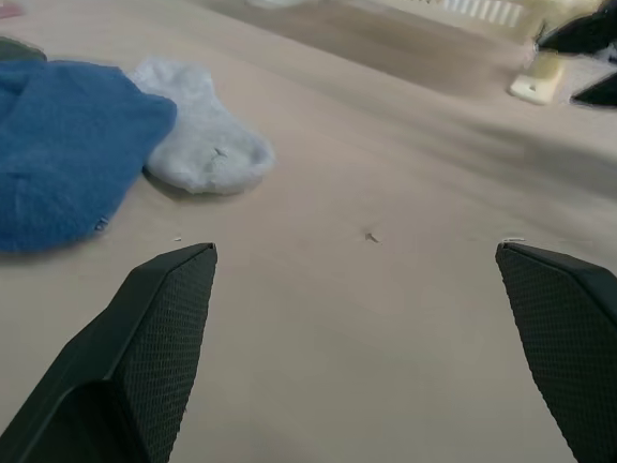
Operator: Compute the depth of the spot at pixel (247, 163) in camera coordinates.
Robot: 25 cm
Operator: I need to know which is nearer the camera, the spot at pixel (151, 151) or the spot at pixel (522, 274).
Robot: The spot at pixel (522, 274)
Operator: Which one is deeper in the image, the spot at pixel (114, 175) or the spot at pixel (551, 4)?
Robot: The spot at pixel (551, 4)
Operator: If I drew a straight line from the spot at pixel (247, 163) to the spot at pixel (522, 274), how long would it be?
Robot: 18 cm
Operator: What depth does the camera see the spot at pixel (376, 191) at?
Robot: 26 cm
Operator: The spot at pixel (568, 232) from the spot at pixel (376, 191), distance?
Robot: 12 cm
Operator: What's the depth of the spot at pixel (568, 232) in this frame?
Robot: 26 cm
